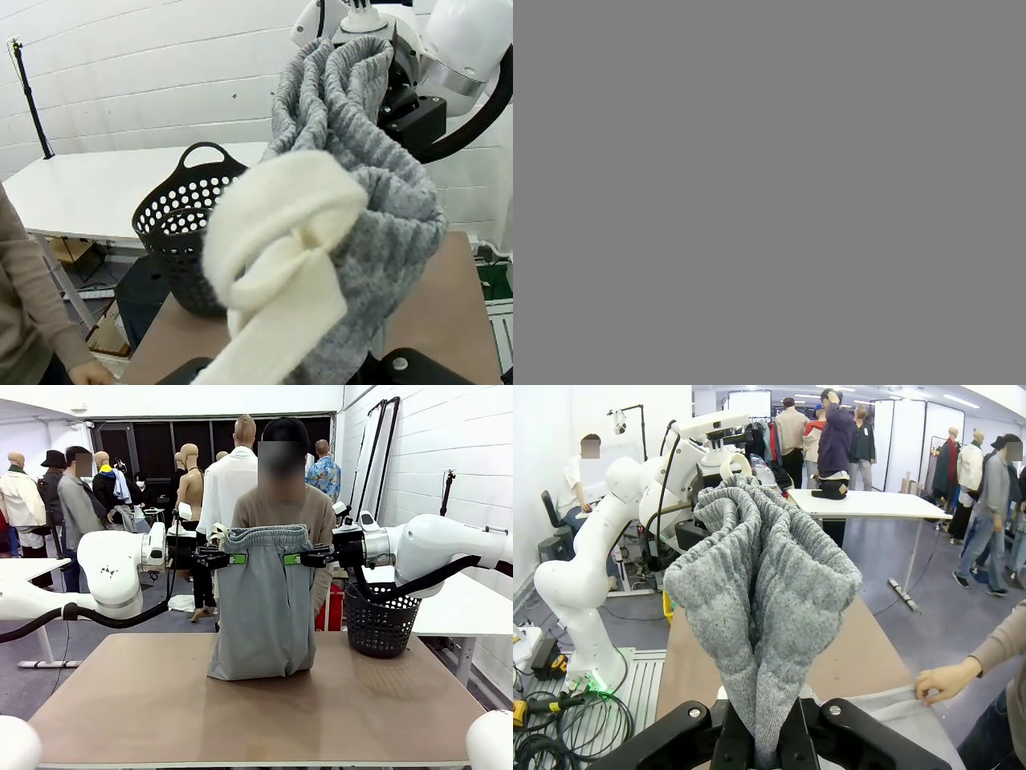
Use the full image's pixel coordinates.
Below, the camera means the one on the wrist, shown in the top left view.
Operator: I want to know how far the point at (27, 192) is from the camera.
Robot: 1484 mm
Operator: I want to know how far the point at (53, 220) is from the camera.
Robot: 1231 mm
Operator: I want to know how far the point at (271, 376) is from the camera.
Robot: 65 mm
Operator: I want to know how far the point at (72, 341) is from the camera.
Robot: 653 mm
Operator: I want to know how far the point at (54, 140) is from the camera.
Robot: 2132 mm
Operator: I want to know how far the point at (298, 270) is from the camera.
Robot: 67 mm
